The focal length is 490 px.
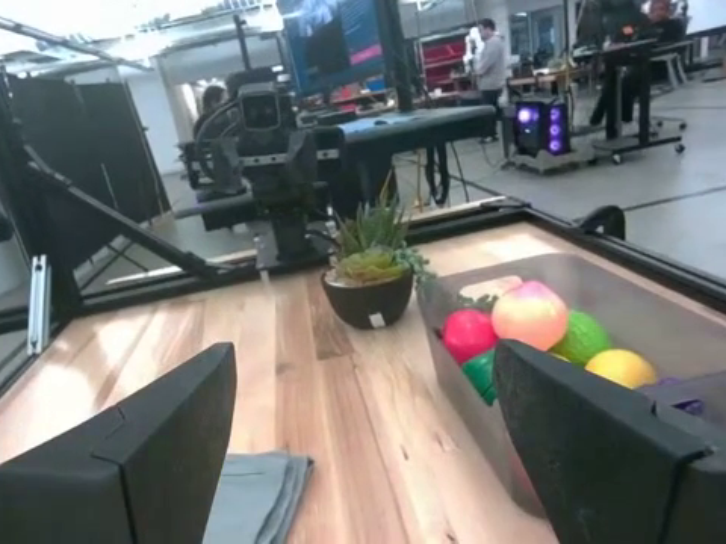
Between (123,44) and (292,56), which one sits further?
(123,44)

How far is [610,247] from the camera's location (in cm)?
60.8

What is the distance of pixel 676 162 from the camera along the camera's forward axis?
14.399 ft

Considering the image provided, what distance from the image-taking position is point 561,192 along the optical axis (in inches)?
162.71

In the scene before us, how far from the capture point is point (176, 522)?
7.1 cm

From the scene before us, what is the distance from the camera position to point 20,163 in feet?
2.097

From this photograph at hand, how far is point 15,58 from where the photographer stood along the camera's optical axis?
403.2cm

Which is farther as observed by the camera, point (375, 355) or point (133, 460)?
point (375, 355)

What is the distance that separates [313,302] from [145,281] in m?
0.328

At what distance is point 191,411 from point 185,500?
14 mm

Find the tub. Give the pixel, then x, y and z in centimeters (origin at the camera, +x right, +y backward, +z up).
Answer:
(681,355), at (20.0, -32.8, -5.3)

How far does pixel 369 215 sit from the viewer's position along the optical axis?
1.838 ft

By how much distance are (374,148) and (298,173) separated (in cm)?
62.9

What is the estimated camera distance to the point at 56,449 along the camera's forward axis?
0.058 metres

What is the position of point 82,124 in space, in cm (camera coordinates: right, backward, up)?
(-265.9, -443.1, 140.0)

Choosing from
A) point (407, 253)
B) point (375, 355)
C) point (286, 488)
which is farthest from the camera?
point (407, 253)

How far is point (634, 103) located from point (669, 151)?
557 mm

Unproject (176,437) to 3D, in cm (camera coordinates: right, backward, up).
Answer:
(-2.8, -7.0, -2.5)
